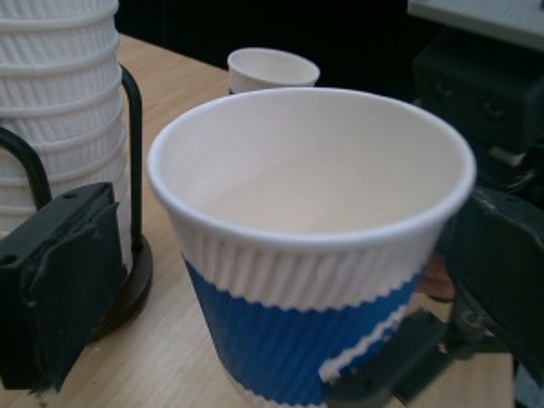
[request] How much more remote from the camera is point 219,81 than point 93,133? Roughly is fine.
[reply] I'd say 370 mm.
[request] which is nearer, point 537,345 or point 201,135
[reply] Point 537,345 is nearer the lens.
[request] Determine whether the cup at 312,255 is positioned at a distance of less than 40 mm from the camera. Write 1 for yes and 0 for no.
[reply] 0
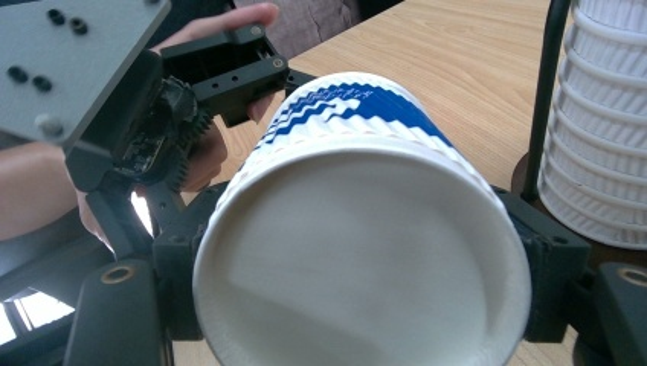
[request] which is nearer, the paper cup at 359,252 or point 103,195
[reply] The paper cup at 359,252 is nearer the lens.
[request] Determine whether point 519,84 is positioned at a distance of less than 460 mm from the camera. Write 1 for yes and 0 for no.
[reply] 1
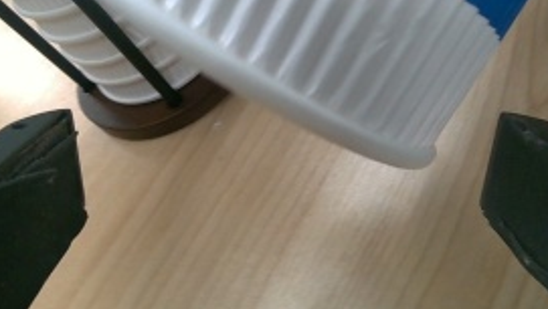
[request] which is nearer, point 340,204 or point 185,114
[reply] Point 340,204 is nearer the lens.
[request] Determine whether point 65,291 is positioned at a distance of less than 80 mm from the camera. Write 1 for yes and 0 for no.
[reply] 0
